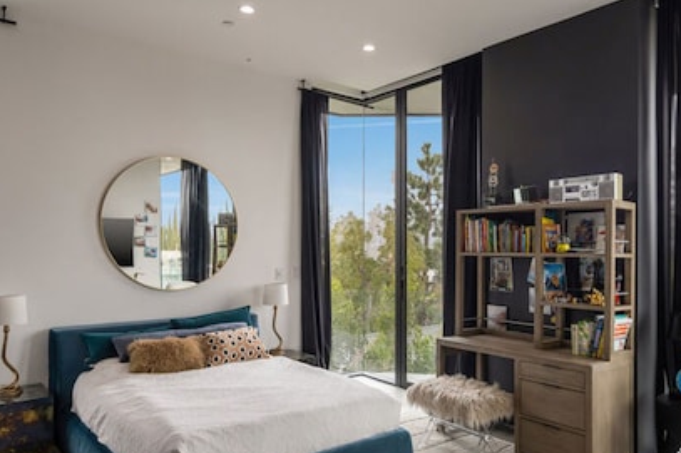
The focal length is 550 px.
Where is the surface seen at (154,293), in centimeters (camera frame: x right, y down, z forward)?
(-148, 55, 456)

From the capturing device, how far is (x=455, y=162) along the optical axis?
452 cm

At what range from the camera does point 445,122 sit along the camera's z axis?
4640 mm

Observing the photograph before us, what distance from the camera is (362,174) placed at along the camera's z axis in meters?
5.67

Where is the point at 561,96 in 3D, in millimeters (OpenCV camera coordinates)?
(1532, -897, 3714)

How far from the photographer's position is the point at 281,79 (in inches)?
209

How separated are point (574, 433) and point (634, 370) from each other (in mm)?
591

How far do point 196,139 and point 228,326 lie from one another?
1605 millimetres

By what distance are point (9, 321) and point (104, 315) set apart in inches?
29.9

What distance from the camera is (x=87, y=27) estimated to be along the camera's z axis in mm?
4326

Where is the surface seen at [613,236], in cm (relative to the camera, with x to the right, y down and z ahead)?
(158, 6, 301)

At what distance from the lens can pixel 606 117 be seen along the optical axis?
3412 millimetres

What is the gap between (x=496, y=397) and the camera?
338 centimetres

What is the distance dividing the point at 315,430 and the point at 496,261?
2.07 m

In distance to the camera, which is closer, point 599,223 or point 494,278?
point 599,223

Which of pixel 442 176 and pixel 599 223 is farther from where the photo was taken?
pixel 442 176

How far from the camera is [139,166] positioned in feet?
14.8

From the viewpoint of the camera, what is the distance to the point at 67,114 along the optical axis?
427 centimetres

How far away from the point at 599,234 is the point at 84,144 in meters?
3.69

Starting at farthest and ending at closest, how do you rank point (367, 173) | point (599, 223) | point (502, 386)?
point (367, 173), point (502, 386), point (599, 223)

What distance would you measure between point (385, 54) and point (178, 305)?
266 cm

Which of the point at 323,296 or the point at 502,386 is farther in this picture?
the point at 323,296

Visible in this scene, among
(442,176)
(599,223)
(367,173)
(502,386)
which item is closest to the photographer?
(599,223)
